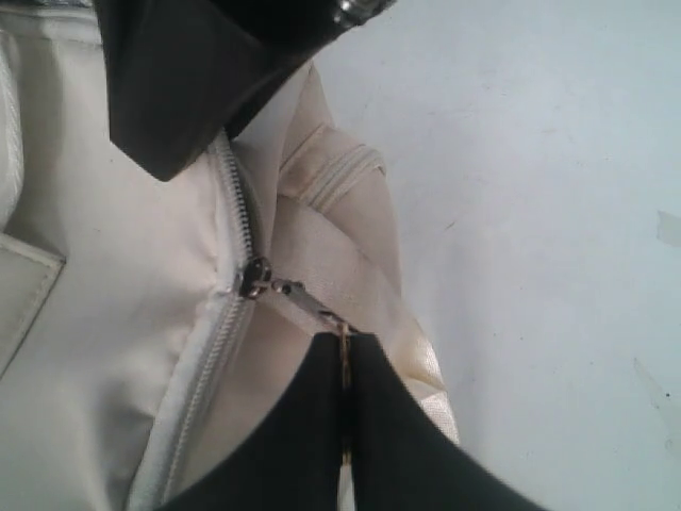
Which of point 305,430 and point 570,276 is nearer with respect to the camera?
point 305,430

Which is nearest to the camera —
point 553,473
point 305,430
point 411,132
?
point 305,430

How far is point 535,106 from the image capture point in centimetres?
37.9

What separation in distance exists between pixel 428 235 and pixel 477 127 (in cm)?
9.6

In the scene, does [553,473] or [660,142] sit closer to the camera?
[553,473]

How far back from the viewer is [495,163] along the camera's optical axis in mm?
354

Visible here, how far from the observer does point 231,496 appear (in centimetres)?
6.1

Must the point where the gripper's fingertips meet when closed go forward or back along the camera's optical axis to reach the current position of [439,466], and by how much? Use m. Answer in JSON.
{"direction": "back", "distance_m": 0.051}

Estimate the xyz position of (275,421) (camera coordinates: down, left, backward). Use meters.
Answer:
(0.029, 0.010, -0.081)

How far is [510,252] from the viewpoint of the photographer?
32.3cm

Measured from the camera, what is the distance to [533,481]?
0.263 metres

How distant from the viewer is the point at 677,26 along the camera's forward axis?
1.392 feet

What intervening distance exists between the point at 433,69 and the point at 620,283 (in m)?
0.196

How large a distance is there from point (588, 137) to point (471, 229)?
0.116 metres

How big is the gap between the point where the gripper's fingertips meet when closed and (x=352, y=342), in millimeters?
13

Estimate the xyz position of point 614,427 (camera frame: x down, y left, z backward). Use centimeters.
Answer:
(10.2, -14.4, -27.6)

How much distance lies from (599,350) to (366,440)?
10.33 inches

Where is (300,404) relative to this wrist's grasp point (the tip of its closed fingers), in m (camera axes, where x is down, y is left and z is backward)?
(-0.004, 0.008, 0.034)

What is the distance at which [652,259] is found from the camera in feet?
1.059

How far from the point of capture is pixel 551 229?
13.06 inches

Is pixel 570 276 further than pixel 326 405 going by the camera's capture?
Yes

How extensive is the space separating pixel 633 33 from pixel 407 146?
0.218 meters

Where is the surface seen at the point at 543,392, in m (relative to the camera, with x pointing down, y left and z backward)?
(0.086, -0.109, -0.283)

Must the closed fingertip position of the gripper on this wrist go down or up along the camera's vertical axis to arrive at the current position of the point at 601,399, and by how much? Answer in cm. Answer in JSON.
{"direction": "down", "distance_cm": 5.8}

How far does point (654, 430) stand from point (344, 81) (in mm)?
288

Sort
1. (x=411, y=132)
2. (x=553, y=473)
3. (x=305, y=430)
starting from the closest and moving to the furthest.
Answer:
(x=305, y=430) → (x=553, y=473) → (x=411, y=132)

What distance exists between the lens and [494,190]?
0.344 metres
